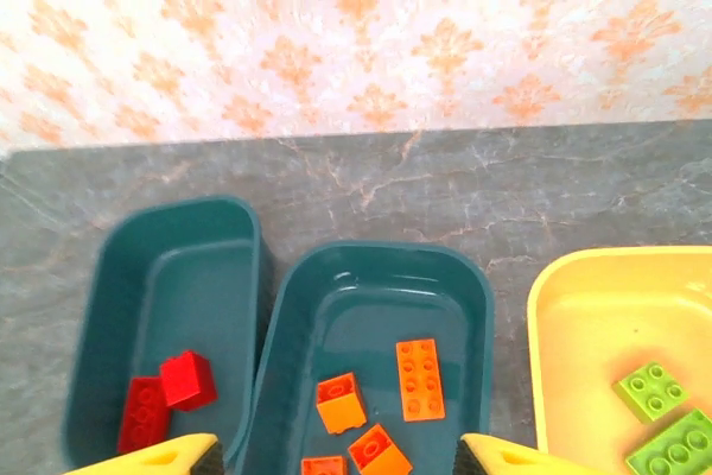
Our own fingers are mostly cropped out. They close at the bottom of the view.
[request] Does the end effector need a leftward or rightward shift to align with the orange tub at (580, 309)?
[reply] Right.
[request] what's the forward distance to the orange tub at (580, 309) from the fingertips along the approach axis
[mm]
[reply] 254 millimetres.
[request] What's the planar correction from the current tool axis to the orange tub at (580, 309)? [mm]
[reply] 195 millimetres to the right and 110 millimetres down.
